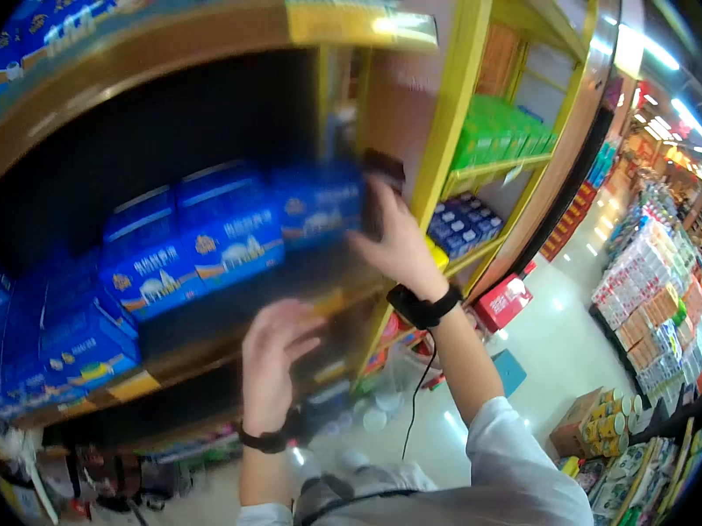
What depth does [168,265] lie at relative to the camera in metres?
0.29

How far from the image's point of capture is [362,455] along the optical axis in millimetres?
1072

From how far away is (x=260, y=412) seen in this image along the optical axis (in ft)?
0.80

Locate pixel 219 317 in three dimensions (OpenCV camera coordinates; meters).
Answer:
(-0.191, 0.079, 0.352)

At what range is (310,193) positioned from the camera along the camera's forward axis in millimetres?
364

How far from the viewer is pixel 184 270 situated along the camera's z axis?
0.31m

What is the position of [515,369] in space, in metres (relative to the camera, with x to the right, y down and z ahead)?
(0.952, 0.607, 1.254)

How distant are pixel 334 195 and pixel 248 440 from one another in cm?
34.1

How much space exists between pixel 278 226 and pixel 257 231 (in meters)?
0.03

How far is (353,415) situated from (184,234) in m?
1.18

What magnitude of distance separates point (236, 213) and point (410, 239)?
218 millimetres

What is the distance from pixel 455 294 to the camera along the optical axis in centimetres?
30.6

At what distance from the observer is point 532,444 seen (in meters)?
0.21

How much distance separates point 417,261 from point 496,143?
0.710 ft

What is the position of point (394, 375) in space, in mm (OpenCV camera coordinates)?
(227, 584, 1301)

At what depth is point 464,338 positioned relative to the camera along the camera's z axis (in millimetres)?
309

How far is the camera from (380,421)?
117.3 centimetres
